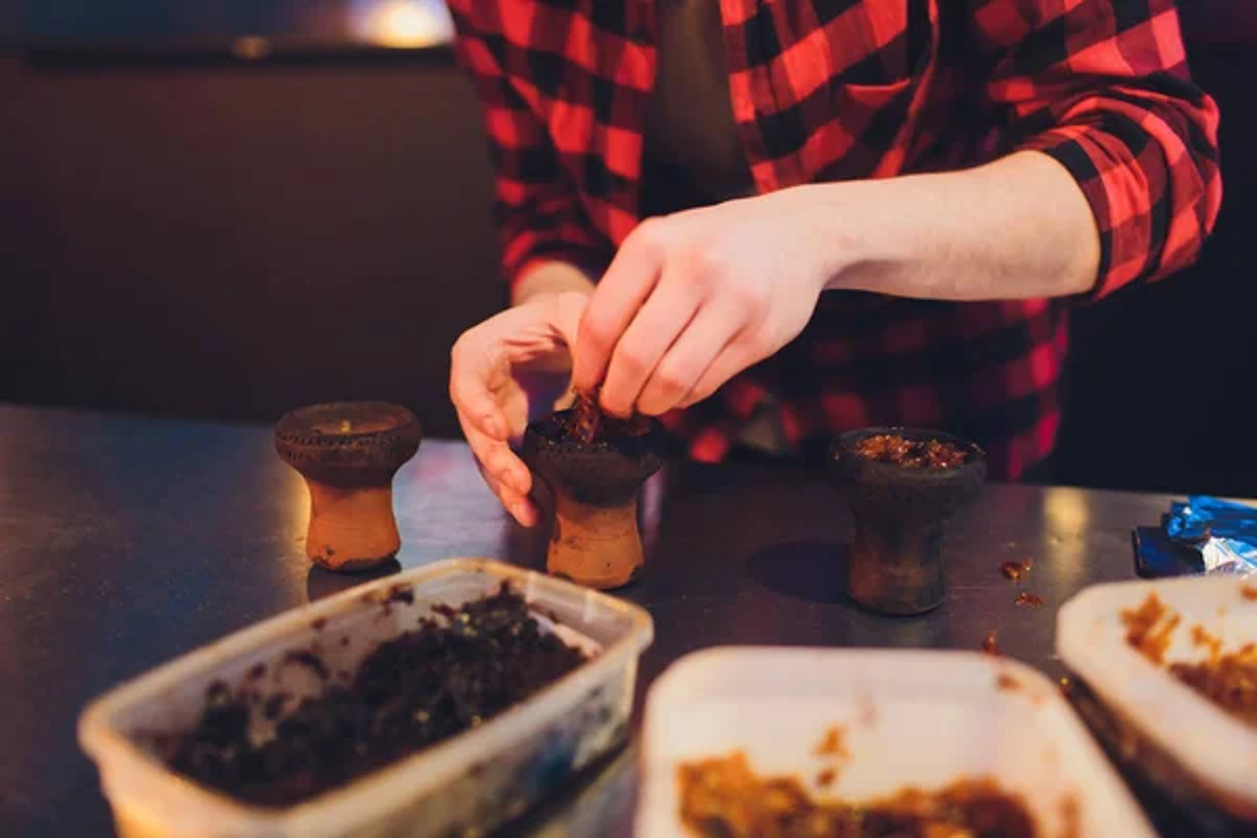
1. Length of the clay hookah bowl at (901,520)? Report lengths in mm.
93
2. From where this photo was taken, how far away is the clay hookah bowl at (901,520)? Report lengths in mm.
707
